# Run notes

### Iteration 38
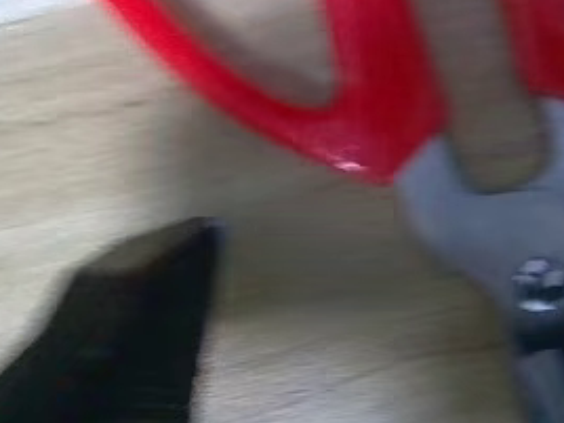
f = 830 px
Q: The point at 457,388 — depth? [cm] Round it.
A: 11 cm
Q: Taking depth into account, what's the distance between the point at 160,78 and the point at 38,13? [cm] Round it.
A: 2 cm
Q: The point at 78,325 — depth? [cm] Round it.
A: 8 cm

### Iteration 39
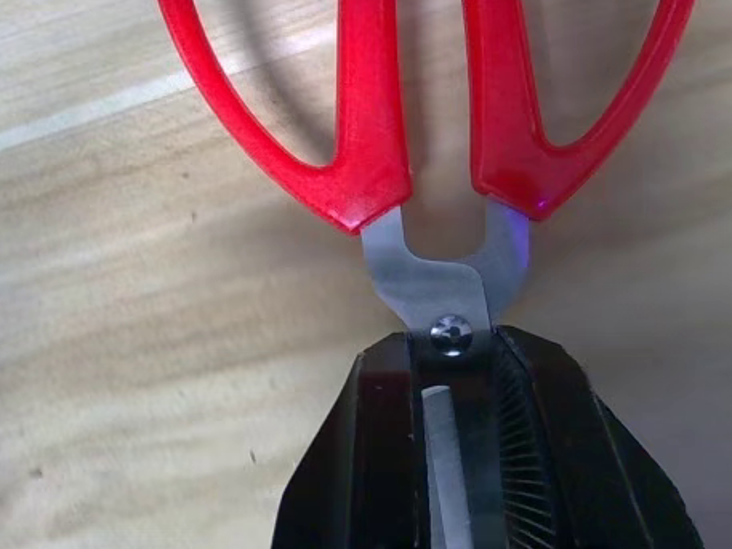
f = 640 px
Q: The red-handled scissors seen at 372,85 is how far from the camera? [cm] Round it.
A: 10 cm
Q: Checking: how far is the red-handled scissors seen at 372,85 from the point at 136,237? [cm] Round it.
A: 6 cm

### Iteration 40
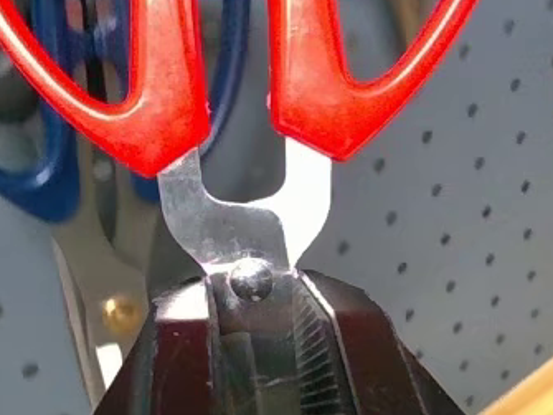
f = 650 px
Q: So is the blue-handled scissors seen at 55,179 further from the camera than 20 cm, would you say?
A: no

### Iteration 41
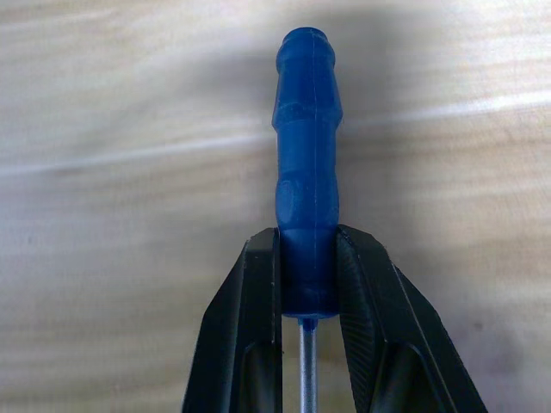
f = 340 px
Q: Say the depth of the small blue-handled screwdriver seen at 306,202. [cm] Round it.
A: 9 cm
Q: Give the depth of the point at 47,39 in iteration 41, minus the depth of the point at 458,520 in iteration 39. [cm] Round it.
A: 6 cm
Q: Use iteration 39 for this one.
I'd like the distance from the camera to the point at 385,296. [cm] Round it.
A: 10 cm
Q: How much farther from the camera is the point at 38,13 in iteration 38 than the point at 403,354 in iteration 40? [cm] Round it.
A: 4 cm
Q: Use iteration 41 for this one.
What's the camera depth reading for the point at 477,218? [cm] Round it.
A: 11 cm
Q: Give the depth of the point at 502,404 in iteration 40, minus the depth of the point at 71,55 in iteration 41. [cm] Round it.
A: 20 cm
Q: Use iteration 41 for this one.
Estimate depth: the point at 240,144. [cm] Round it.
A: 12 cm
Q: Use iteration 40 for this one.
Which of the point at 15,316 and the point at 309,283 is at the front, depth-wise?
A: the point at 309,283
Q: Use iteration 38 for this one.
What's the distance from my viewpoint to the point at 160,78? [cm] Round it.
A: 12 cm
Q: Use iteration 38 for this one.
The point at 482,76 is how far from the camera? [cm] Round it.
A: 11 cm
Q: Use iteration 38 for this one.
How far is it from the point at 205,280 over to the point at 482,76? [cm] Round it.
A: 5 cm
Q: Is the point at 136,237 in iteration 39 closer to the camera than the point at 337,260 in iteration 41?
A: no
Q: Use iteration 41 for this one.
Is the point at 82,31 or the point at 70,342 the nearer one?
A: the point at 70,342
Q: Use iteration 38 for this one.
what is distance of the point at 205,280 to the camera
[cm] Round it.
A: 9 cm
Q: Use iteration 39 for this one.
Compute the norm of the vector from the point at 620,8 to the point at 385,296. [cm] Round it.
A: 7 cm
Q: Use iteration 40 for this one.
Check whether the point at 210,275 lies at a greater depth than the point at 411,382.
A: yes
